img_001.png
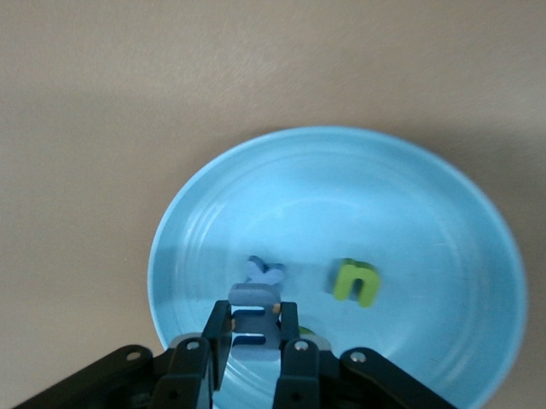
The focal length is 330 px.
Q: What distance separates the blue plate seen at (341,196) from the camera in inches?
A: About 7.2 inches.
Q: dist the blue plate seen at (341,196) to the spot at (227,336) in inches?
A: My estimate is 3.7 inches.
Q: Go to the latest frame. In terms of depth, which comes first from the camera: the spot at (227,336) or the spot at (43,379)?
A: The spot at (227,336) sits closer.
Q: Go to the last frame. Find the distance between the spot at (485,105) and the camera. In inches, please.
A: I'd say 6.4 inches.
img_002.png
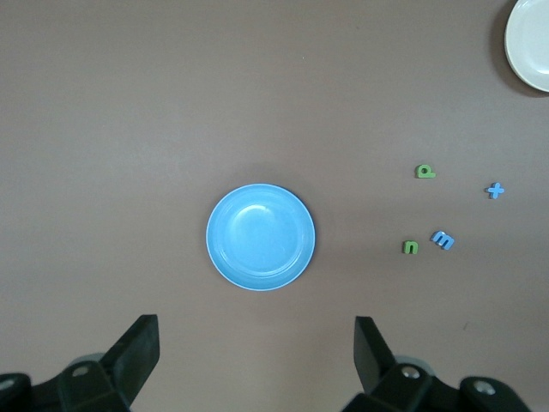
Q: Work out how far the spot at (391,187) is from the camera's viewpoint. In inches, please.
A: Around 24.5 inches.
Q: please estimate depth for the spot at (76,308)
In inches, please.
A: 25.6 inches, roughly.
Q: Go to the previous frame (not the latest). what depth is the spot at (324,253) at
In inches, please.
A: 7.6 inches or so.
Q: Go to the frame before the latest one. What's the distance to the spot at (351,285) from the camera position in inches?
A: Estimated at 7.3 inches.
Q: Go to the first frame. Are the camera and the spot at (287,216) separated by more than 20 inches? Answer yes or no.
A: No.
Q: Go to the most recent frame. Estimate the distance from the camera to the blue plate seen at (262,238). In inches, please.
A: That's 24.8 inches.
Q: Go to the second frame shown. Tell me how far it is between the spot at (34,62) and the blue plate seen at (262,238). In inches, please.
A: 20.9 inches
